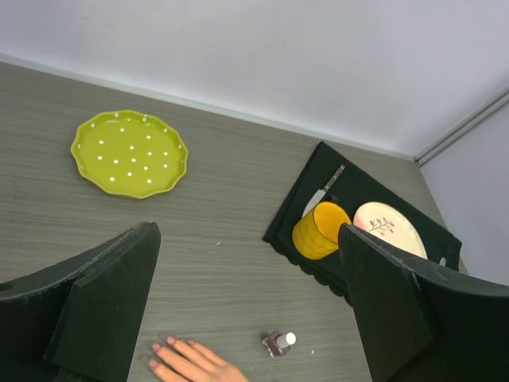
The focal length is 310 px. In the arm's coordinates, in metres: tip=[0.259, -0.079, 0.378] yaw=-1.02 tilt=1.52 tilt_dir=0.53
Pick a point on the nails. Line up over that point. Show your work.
Nails: at (157, 348)
Where the gripper would land: (144, 354)
Gap right in the picture ≈ 0.016 m
Gap up in the picture ≈ 0.008 m
Picture right, in the arm's axes = (cos(yaw), sin(yaw)) = (cos(-1.02), sin(-1.02)) = (0.523, -0.852)
Picture up, in the arm's axes = (-sin(yaw), cos(yaw)) = (0.852, 0.523)
Move = gap right × picture right + gap up × picture up = 0.016 × (0.523, -0.852) + 0.008 × (0.852, 0.523) = (0.015, -0.009) m
Target = tip + move = (0.259, -0.079) + (0.015, -0.009) = (0.274, -0.088) m
Distance to move = √(0.015² + (-0.009)²) = 0.017 m
Lined up before moving (within 0.02 m)? 0.017 < 0.02, so yes
